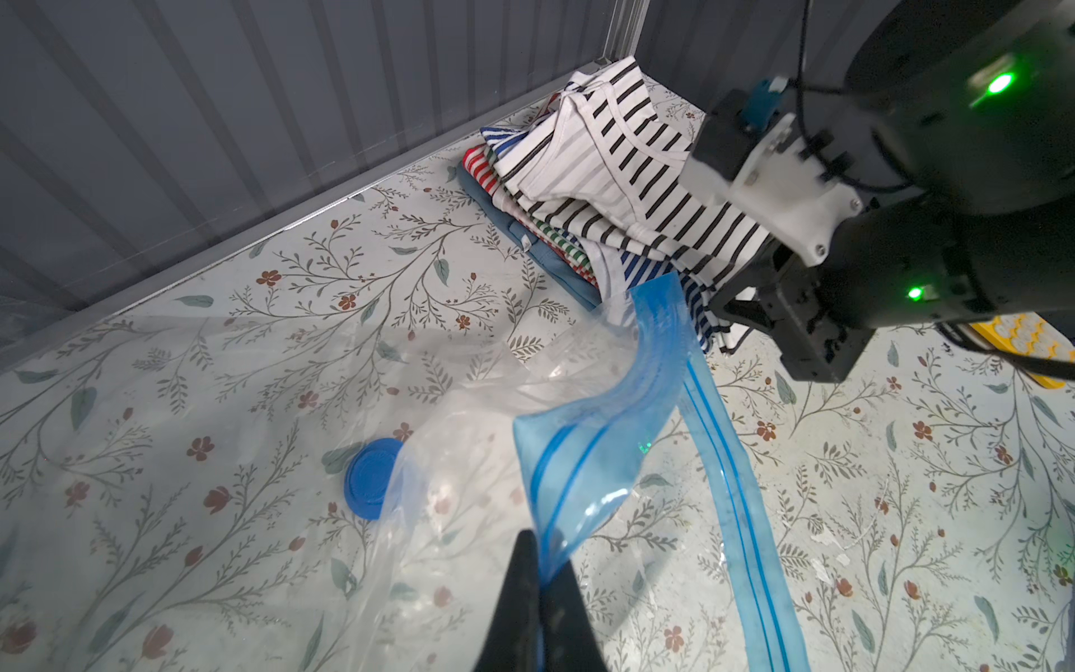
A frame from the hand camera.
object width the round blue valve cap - 31 mm.
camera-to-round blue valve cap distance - 272 mm.
